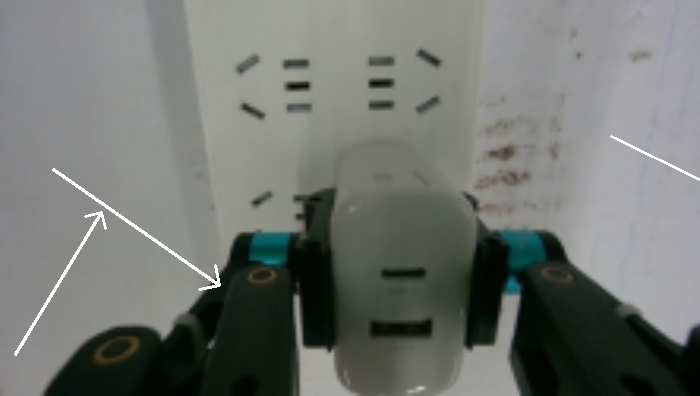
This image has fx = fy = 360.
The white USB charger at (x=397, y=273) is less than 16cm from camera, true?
Yes.
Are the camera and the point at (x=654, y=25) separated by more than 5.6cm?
Yes.
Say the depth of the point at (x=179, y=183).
14.5cm.
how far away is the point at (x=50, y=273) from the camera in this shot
15.6cm.
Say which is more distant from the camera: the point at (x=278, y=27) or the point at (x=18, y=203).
The point at (x=18, y=203).
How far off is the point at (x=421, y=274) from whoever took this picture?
7.6cm.
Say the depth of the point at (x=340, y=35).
10.4cm.
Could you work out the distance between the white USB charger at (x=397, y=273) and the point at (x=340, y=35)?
7.0cm.
